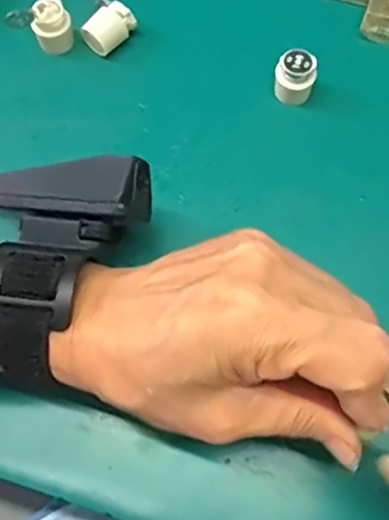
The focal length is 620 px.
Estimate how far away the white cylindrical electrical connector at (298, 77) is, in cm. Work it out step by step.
Edges: (295, 48), (295, 106)
Real size ~ 3.2 cm
Size in pixels = 106 - 48 = 58 px
Distance = focal length * real size / size in pixels = 620 * 3.2 / 58 = 34.2 cm
